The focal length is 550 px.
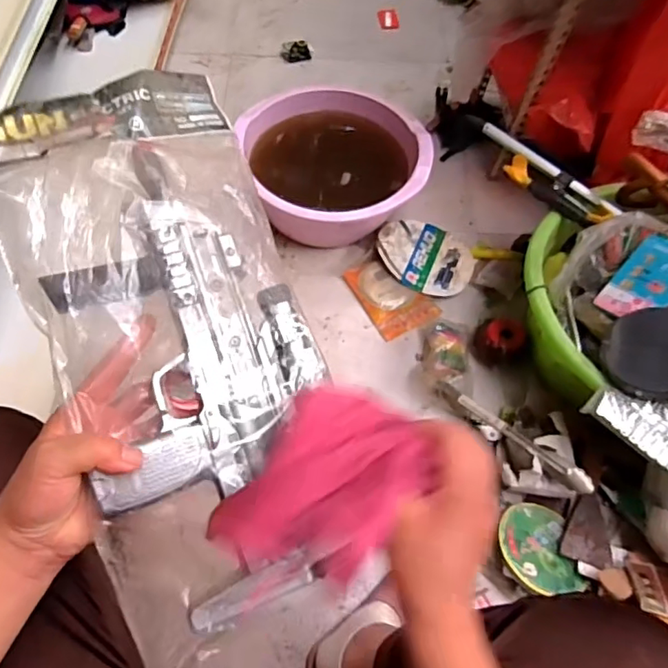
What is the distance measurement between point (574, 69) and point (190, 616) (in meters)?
1.106

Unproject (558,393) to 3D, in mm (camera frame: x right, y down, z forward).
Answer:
(375, 98, 1010)

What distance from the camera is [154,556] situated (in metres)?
0.355

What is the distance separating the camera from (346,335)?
1086 mm

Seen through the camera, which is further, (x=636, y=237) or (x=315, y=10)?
(x=315, y=10)

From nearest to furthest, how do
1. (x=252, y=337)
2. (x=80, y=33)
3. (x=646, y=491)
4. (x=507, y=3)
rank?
(x=252, y=337) < (x=646, y=491) < (x=507, y=3) < (x=80, y=33)

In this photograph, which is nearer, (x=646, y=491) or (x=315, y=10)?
(x=646, y=491)

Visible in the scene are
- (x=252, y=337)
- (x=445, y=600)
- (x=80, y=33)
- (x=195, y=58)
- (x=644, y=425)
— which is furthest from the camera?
(x=195, y=58)

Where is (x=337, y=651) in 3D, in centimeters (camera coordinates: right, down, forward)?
(-0.2, 42.1, 76.5)

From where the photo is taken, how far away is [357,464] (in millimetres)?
345

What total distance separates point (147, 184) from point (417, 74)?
1.308 metres

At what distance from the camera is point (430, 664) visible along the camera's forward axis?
0.350 m

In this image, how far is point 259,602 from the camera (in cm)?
36.0

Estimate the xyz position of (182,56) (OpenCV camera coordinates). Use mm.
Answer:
(-423, -767, 1441)

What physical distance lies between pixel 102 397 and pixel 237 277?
4.94 inches

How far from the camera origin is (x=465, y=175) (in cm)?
133.7

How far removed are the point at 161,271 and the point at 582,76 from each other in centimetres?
99.6

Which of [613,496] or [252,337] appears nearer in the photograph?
[252,337]

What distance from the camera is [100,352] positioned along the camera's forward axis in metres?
0.355

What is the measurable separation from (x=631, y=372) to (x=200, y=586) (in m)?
0.734

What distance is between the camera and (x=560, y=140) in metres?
1.156

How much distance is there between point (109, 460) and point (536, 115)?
110.6 cm

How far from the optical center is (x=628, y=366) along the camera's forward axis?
87.7 centimetres
